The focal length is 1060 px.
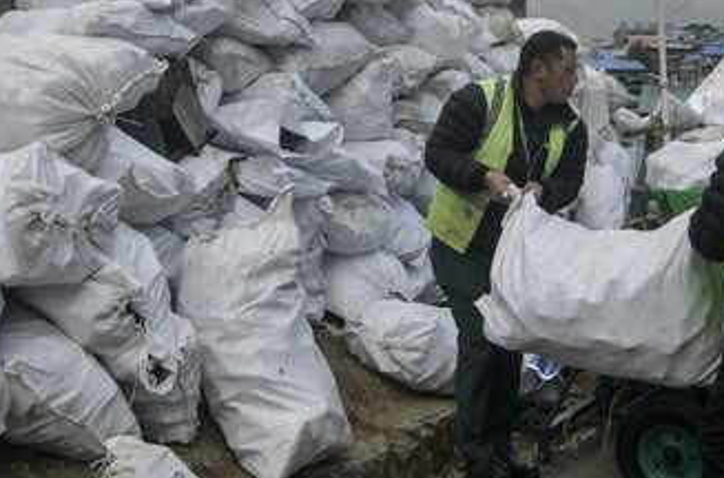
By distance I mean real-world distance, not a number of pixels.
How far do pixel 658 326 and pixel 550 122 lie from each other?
1.00m

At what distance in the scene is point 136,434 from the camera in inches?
130

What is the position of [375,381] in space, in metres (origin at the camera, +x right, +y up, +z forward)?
(0.06, -0.58, 4.37)

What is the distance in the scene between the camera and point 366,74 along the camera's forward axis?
5.42m

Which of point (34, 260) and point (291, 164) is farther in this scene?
point (291, 164)

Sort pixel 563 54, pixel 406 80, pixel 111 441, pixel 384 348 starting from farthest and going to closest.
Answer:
pixel 406 80 > pixel 384 348 > pixel 563 54 > pixel 111 441

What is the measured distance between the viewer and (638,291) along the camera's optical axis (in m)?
3.14

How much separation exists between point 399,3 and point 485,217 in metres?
2.52

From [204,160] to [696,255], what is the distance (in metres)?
2.14

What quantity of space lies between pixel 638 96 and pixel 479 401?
7.22m

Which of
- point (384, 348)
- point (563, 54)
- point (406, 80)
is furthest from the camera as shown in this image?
point (406, 80)

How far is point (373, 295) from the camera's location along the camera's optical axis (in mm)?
4757

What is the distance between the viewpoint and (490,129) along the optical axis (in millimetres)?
3777

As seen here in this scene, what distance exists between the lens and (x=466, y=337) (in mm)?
3873

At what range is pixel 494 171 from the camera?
12.1ft

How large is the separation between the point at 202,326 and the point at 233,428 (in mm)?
365

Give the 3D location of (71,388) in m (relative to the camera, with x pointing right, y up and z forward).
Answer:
(-0.83, -0.43, 3.12)

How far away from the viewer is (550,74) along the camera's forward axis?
3.70 metres

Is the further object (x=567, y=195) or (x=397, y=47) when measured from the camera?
(x=397, y=47)

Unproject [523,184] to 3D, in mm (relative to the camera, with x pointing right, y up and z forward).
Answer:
(589, 198, 3817)

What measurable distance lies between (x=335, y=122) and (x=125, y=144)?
136 centimetres

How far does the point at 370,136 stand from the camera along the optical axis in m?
5.38

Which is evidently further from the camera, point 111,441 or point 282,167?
point 282,167
